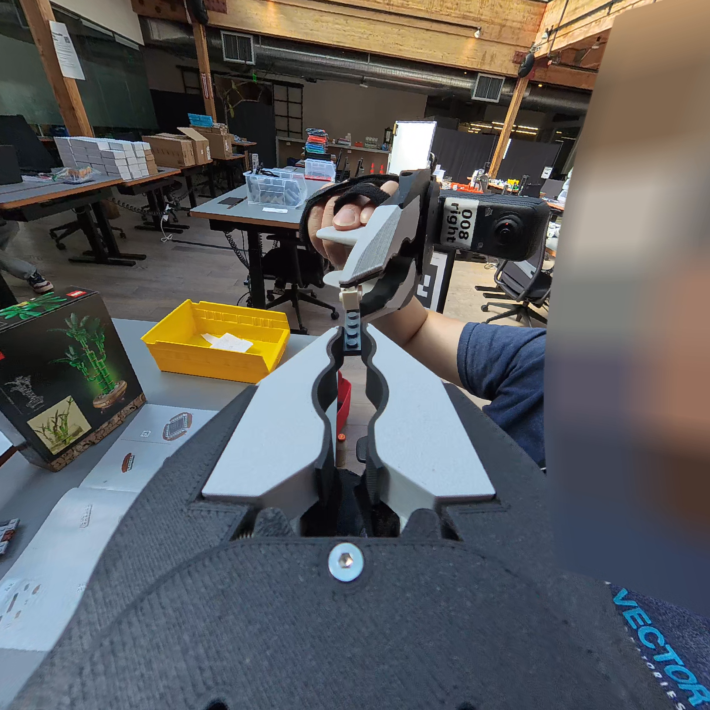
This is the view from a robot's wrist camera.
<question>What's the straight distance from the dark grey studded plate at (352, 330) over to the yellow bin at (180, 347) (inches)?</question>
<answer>I'd say 26.7 inches.</answer>
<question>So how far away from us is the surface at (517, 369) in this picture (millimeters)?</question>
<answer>The surface at (517, 369) sits about 406 millimeters away.</answer>
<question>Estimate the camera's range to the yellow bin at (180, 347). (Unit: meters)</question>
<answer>Approximately 0.687 meters.</answer>
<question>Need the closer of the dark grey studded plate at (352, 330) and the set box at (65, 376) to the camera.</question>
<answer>The dark grey studded plate is the nearer one.</answer>
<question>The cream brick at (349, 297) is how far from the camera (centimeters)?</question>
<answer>About 15.6 centimeters.</answer>
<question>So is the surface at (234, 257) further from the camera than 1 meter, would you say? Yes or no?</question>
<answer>Yes</answer>
